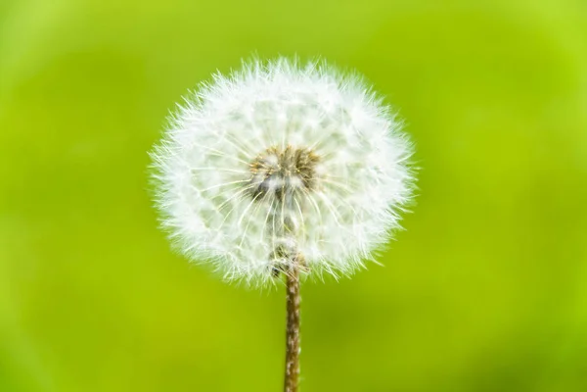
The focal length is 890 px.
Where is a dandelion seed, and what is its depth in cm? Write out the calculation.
Pixel: (282, 171)
Opposite edges: (157, 180), (409, 155)
Span in the image = sqrt((409 - 157)**2 + (180 - 155)**2) = 253 px
Real span ~ 4.4 cm
Distance = focal length * real span / span in the image = 890 * 4.4 / 253 = 15.5 cm
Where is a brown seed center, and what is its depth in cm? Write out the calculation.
Pixel: (283, 171)
Opposite edges: (248, 183), (318, 161)
Span in the image = sqrt((318 - 248)**2 + (183 - 161)**2) = 73 px
Real span ~ 1.2 cm
Distance = focal length * real span / span in the image = 890 * 1.2 / 73 = 14.6 cm
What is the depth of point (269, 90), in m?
0.157
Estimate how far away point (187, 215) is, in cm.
15.5
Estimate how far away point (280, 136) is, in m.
0.151
